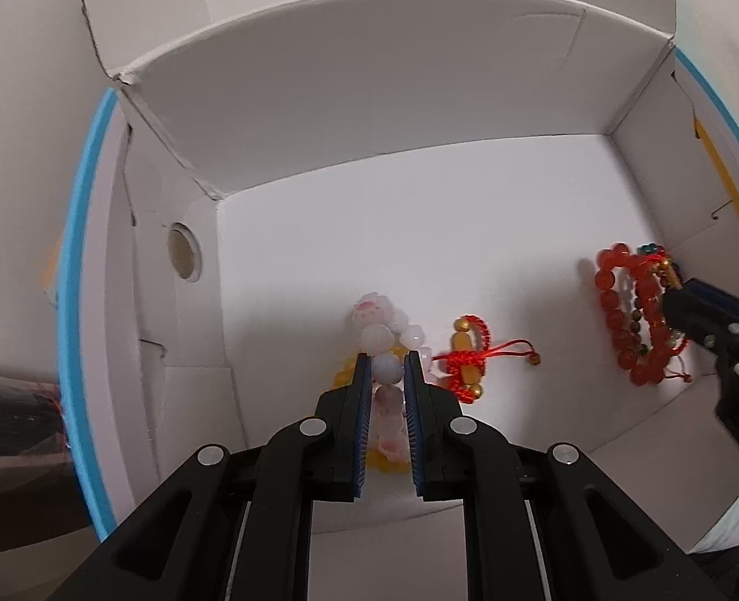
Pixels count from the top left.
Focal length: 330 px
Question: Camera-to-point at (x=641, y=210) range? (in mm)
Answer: Approximately 188 mm.

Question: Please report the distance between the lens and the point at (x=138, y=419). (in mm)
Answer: Approximately 88 mm.

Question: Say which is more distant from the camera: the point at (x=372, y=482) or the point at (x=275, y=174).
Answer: The point at (x=275, y=174).

